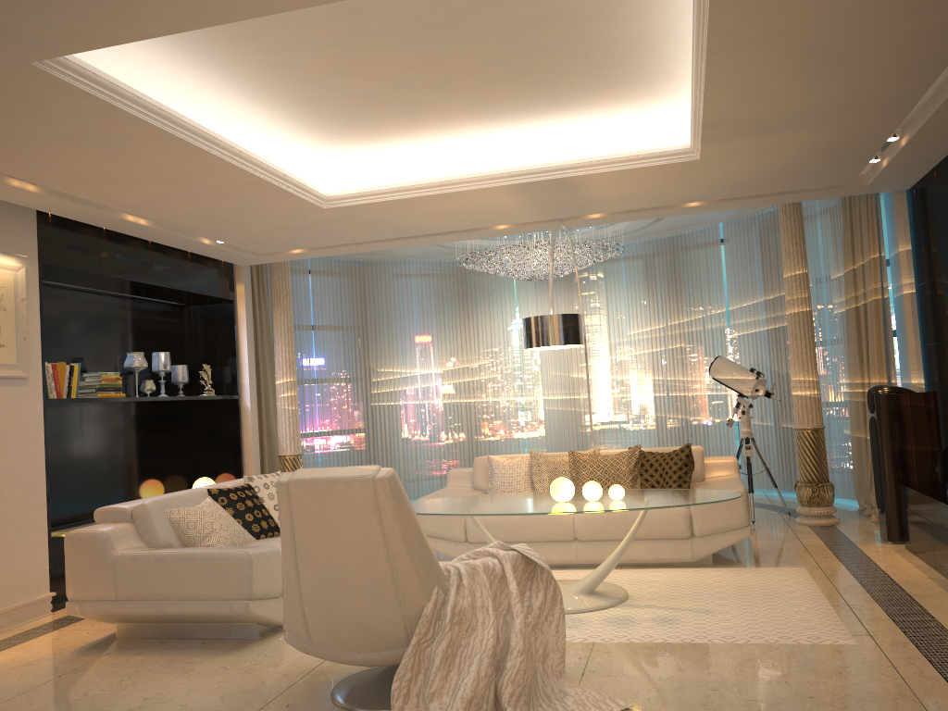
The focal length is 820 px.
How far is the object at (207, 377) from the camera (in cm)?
753.2
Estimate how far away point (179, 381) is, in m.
7.48
